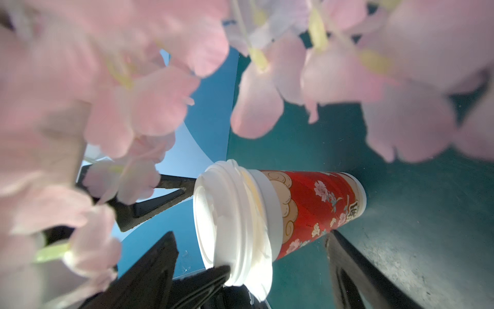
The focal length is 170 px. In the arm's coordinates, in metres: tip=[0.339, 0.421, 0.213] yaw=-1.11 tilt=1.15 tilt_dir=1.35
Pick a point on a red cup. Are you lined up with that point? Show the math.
Red cup: pixel (316, 208)
Where the gripper would land if lowered straight down: (399, 213)
Error right in the image ≈ -0.026 m
Error up in the image ≈ 0.009 m
Image right, in the arm's axes = (cos(yaw), sin(yaw)) = (cos(-1.11), sin(-1.11)) = (0.445, -0.896)
Image up, in the arm's axes = (-sin(yaw), cos(yaw)) = (0.896, 0.445)
Move = error right × image right + error up × image up = -0.026 × (0.445, -0.896) + 0.009 × (0.896, 0.445) = (-0.004, 0.027) m
Target = tip + move = (0.339, 0.421) + (-0.004, 0.027) = (0.335, 0.448) m
Length of the move = √((-0.004)² + 0.027²) = 0.027 m
Lined up (within 0.02 m)? 0.027 ≥ 0.02, so no
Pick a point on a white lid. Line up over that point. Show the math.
White lid: pixel (213, 213)
Where the gripper would land if lowered straight down: (399, 213)
Error right in the image ≈ -0.038 m
Error up in the image ≈ 0.011 m
Image right, in the arm's axes = (cos(yaw), sin(yaw)) = (cos(-1.11), sin(-1.11)) = (0.445, -0.896)
Image up, in the arm's axes = (-sin(yaw), cos(yaw)) = (0.896, 0.445)
Move = error right × image right + error up × image up = -0.038 × (0.445, -0.896) + 0.011 × (0.896, 0.445) = (-0.007, 0.039) m
Target = tip + move = (0.339, 0.421) + (-0.007, 0.039) = (0.332, 0.460) m
Length of the move = √((-0.007)² + 0.039²) = 0.040 m
Lined up before the move (within 0.02 m)? 0.040 ≥ 0.02, so no
